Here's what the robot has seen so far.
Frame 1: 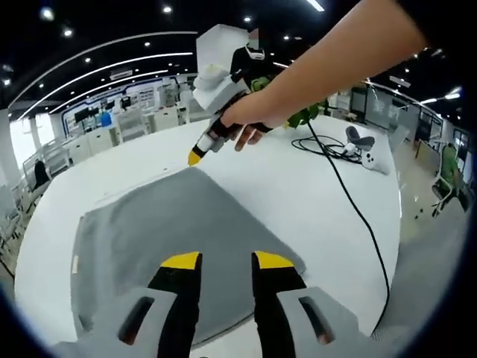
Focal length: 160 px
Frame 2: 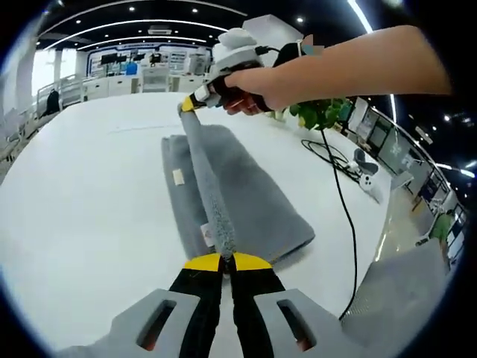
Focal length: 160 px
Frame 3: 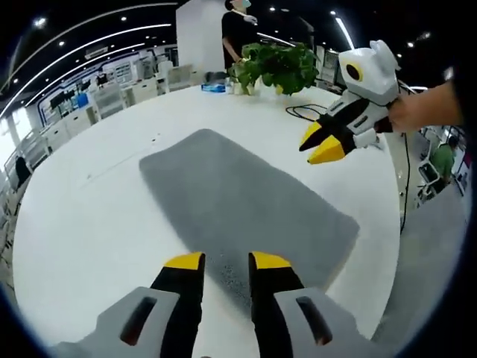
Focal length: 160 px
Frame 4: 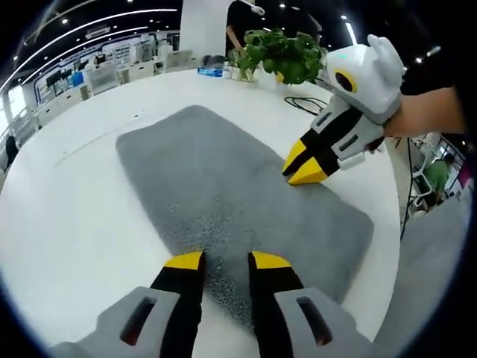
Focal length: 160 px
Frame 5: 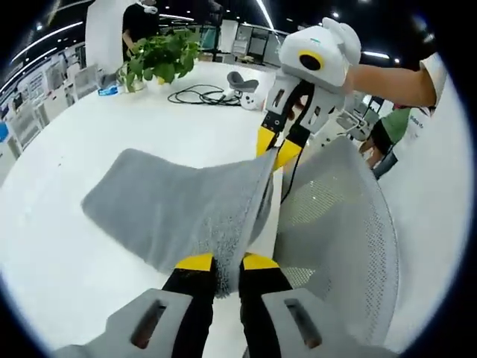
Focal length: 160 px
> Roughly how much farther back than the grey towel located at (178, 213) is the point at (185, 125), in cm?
roughly 19.3 cm
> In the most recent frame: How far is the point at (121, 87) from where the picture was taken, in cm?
roughly 53.4 cm
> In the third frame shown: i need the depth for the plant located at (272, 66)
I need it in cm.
roughly 47.4 cm
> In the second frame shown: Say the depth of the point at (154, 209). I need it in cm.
roughly 20.0 cm
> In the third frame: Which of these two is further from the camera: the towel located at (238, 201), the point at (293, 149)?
the point at (293, 149)
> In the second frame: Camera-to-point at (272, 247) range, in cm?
roughly 17.2 cm
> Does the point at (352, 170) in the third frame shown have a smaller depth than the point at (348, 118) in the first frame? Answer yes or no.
yes
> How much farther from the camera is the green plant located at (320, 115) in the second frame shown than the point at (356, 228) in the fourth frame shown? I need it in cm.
38.9 cm
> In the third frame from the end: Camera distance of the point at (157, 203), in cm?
roughly 22.4 cm
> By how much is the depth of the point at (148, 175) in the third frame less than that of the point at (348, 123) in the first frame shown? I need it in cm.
92.8 cm
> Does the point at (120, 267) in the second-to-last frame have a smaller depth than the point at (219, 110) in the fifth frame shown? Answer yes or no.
yes
